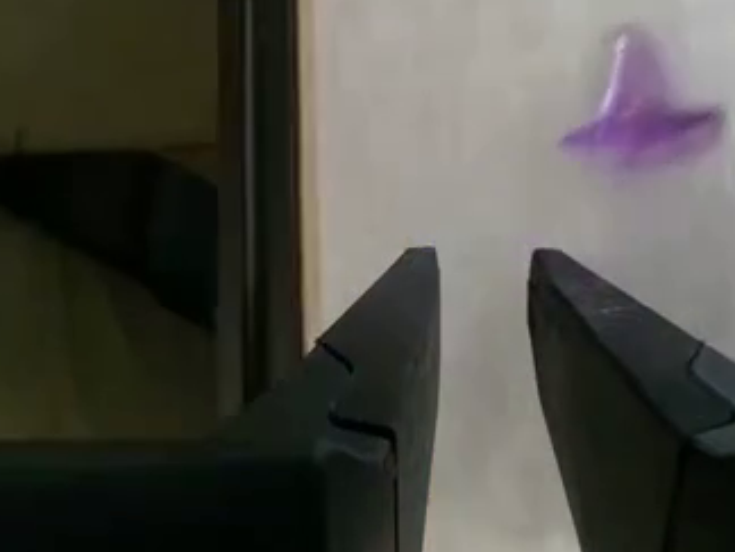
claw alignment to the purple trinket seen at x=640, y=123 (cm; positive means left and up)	-2.4, +2.0
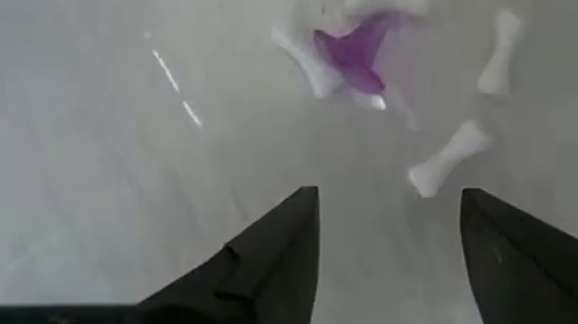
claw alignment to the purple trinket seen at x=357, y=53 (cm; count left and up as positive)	+0.8, +2.9
